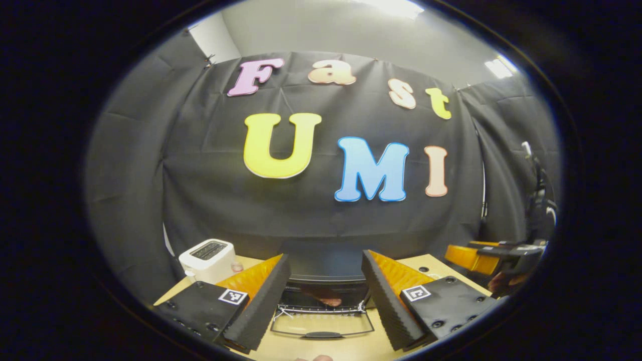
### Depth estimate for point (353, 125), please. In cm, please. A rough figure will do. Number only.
69

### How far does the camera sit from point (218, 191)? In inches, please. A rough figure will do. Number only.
24

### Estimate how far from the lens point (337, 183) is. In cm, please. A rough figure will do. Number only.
69

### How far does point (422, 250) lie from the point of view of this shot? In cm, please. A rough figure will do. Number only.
73

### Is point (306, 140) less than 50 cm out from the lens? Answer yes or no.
no

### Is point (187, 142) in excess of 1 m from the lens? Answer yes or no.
no

